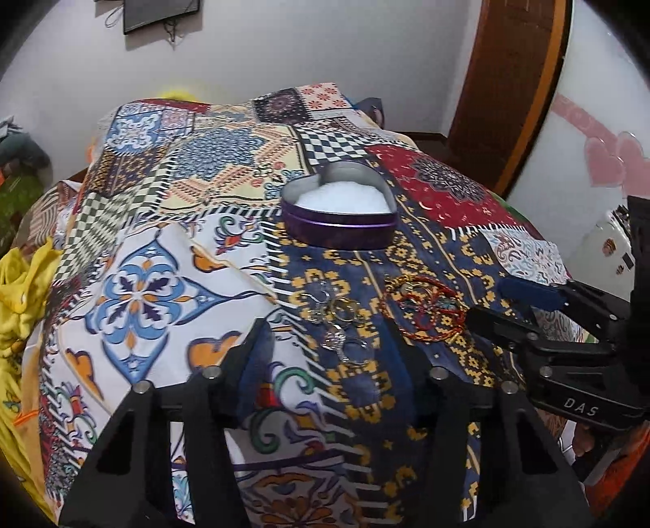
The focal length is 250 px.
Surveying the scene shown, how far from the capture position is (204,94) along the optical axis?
3.263 feet

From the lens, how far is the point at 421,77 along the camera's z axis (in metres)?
1.37

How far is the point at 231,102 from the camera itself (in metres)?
1.10

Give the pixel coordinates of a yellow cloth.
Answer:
[20,284]

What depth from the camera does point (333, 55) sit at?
1.09 metres

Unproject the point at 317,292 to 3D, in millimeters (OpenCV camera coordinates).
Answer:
(-6, 21, 173)

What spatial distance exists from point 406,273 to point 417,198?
0.365 feet

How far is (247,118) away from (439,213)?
0.59 m

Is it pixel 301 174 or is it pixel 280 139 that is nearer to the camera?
pixel 301 174

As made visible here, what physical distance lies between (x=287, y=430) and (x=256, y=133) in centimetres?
34.5

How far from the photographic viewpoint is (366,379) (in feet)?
0.42

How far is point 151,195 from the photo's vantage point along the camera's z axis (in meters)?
0.22

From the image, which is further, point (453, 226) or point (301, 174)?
point (301, 174)

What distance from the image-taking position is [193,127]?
436 mm

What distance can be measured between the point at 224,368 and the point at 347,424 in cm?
6.5

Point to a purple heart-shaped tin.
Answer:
(340, 211)

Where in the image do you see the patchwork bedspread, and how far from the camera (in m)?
(170, 252), 0.159 m

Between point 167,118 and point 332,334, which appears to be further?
point 167,118

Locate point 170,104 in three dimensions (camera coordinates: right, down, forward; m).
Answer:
(-0.422, -0.426, 0.479)

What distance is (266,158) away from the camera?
281 mm
